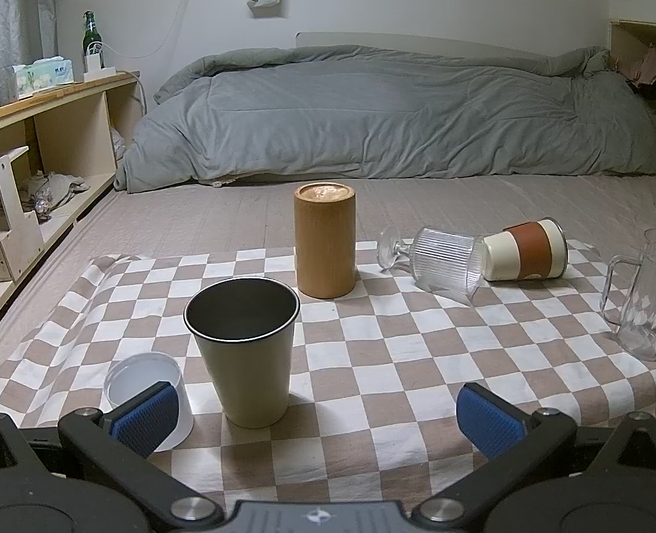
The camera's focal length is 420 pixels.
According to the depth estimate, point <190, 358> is 38.6 cm from the camera.
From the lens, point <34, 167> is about 98.7 cm away.
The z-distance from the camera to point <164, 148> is 99.1 cm.
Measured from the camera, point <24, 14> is 85.4 cm away.
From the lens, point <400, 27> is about 130.7 cm away.
